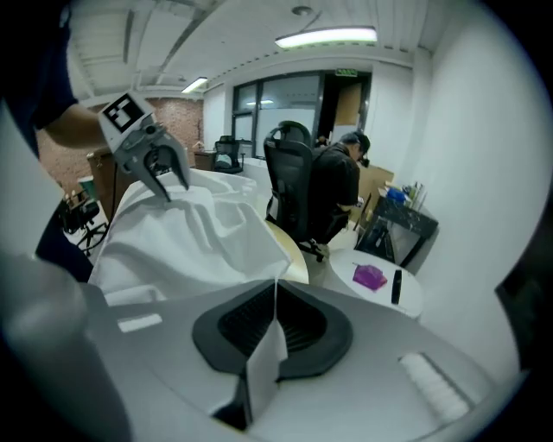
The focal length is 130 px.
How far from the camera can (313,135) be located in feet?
7.487

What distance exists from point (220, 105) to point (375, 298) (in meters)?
4.816

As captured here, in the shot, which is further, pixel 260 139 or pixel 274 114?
pixel 260 139

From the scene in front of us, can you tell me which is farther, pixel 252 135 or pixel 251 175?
pixel 252 135

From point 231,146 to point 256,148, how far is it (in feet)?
3.219

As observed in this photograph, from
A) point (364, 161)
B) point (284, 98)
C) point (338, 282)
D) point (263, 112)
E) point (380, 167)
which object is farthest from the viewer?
point (263, 112)

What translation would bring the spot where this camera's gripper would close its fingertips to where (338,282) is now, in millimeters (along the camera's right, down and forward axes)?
(355, 327, 562)

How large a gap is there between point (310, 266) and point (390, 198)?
946 mm

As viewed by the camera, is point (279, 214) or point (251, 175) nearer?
point (279, 214)

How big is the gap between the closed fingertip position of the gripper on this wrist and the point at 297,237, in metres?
0.780

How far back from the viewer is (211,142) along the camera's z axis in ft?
11.946

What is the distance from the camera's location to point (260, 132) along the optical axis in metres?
2.957

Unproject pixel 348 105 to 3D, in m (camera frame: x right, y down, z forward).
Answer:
(1.292, -2.043, 1.776)

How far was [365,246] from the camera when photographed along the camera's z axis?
1.049 meters

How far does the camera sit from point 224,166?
7.442 ft

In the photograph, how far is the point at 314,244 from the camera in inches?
40.59

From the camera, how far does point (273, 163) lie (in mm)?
876

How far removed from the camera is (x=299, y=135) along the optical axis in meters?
0.621

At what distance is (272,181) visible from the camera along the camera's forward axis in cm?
99.9

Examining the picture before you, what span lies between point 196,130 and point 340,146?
15.942ft

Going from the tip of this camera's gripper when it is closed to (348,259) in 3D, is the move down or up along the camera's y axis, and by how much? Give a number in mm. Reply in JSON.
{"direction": "down", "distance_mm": 226}

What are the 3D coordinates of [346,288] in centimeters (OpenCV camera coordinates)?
(37.7, 39.3, 61.3)

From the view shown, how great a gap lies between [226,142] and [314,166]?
2.326 metres

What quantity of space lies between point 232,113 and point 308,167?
4.073 metres

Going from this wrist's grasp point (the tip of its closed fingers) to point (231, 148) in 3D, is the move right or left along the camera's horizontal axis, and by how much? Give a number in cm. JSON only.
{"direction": "left", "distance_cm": 95.2}

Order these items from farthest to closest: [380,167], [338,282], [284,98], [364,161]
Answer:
[284,98]
[380,167]
[364,161]
[338,282]

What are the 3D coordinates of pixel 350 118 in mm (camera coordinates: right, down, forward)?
(1324, -1805, 1868)
